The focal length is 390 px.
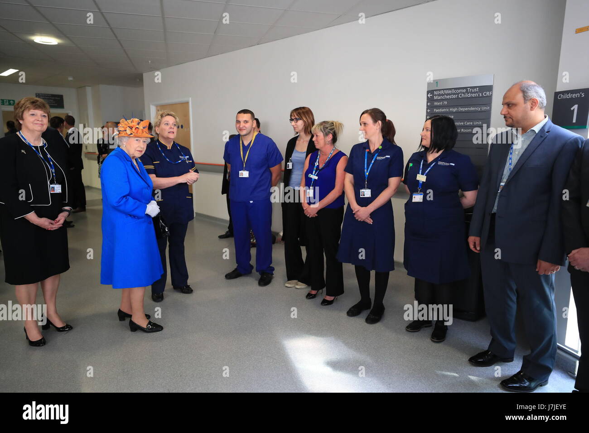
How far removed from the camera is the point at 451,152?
101 inches

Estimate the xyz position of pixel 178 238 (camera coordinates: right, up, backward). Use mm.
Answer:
(-1033, -195, -3492)

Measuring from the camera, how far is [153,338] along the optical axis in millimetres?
2777

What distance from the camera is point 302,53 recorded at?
502 centimetres

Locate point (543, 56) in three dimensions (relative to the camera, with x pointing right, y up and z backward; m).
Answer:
(1.93, 1.24, -3.05)

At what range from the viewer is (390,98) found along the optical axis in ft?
13.6

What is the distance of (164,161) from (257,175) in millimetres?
858

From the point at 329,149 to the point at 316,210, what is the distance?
508 mm

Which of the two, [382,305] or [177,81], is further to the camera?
[177,81]

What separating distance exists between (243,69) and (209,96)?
1008mm

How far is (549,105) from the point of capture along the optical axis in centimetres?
297

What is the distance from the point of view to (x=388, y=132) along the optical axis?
3080 millimetres

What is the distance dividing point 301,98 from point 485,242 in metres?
3.46

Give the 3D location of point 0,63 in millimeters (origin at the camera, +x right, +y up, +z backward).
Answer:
(-5460, 2850, -7305)

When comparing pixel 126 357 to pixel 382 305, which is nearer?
pixel 126 357

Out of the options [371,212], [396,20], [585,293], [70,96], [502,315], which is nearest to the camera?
[585,293]

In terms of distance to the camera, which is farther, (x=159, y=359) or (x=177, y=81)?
(x=177, y=81)

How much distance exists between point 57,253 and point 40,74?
7.77 m

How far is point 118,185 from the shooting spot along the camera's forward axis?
238 cm

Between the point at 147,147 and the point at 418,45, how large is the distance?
2.74m

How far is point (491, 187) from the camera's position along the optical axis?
2240 mm

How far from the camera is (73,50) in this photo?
20.2 ft

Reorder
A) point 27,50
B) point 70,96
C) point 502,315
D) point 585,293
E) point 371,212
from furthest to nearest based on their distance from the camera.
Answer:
point 70,96
point 27,50
point 371,212
point 502,315
point 585,293
